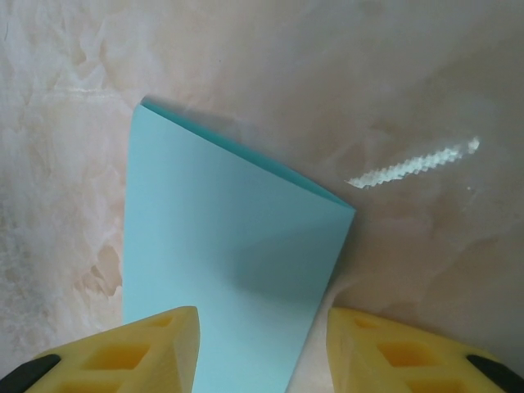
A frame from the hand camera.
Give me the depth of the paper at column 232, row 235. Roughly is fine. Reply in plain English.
From where the picture was taken, the paper at column 232, row 235 is about 109 millimetres away.
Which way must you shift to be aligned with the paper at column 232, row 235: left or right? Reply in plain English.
To bring the tool in line with the paper at column 232, row 235, nudge it left.
